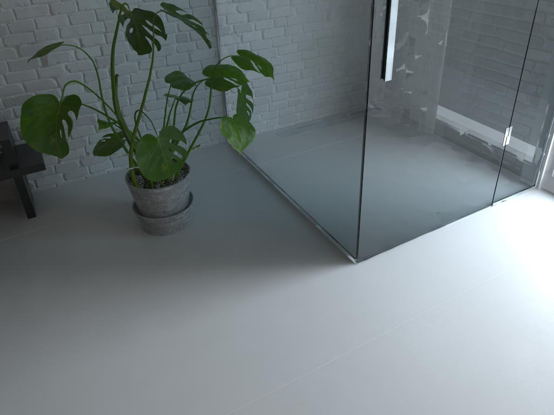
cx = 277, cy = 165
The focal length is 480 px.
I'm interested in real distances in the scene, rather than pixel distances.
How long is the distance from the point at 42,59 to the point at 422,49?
72.9 inches

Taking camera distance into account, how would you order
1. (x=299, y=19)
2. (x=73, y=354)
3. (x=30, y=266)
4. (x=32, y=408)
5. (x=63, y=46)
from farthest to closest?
(x=63, y=46)
(x=30, y=266)
(x=299, y=19)
(x=73, y=354)
(x=32, y=408)

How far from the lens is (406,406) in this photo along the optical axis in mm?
1500

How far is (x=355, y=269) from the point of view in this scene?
2.05 metres

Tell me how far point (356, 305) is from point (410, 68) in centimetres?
93

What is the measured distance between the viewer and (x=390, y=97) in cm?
175

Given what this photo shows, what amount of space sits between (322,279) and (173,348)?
65 cm

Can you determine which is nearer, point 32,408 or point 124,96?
point 32,408

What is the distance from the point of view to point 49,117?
1669 mm

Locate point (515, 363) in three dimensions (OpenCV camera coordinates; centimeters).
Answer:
(81, 67, 162)

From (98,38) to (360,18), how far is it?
4.97 ft

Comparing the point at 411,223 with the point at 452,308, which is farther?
the point at 411,223

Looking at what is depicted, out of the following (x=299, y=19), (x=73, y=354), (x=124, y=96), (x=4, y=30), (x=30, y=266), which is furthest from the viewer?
(x=124, y=96)

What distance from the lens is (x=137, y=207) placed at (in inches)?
90.2

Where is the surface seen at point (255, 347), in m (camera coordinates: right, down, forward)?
(-0.08, 0.66, 1.72)

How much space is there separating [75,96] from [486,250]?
1.81 metres

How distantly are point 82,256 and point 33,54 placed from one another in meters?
1.05

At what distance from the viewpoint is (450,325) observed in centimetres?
177

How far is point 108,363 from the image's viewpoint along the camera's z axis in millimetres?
1679

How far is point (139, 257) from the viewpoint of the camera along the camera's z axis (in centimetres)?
217

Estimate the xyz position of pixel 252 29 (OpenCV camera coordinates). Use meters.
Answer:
(-0.12, -0.67, 2.38)

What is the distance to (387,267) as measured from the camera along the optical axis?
6.75 feet
